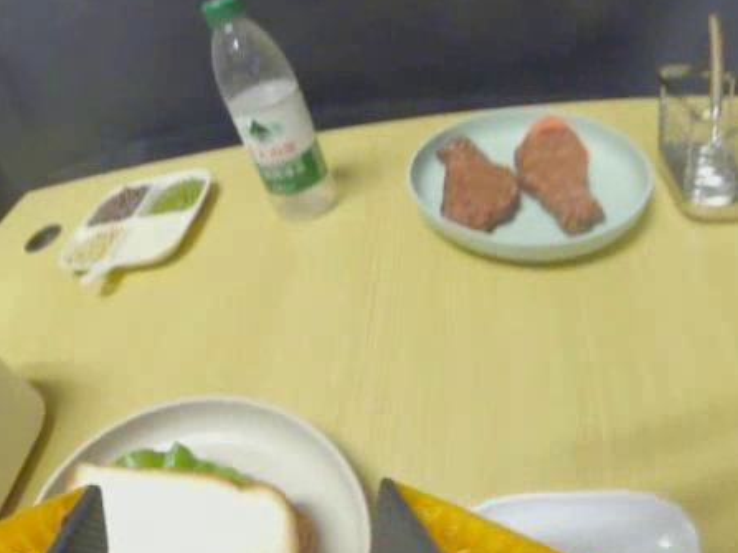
Prompt: Given 610 mm, is the leafy greens located at (184,463) nearer the camera than that? Reply YES or NO.
Response: YES

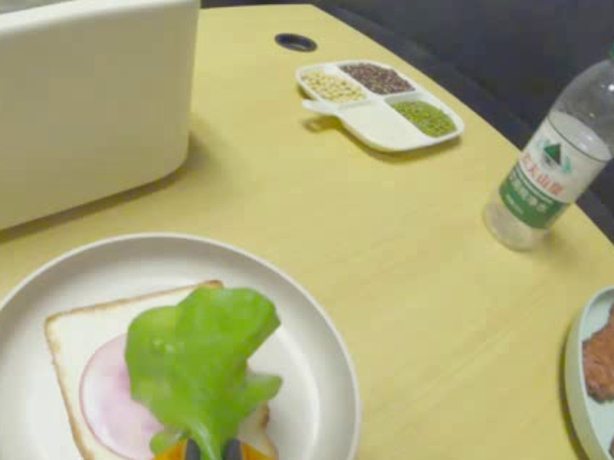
Prompt: Given 80 mm, is the round white plate located at (9,407) nearer the camera than that? Reply YES or NO.
Response: NO

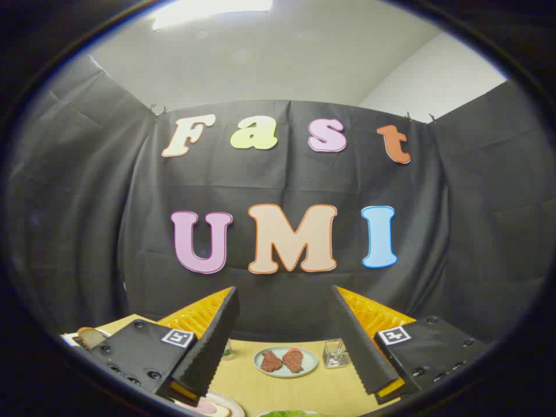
Prompt: Given 1200 mm, is point (135,218) nearer the camera than that? Reply YES or NO.
Response: YES

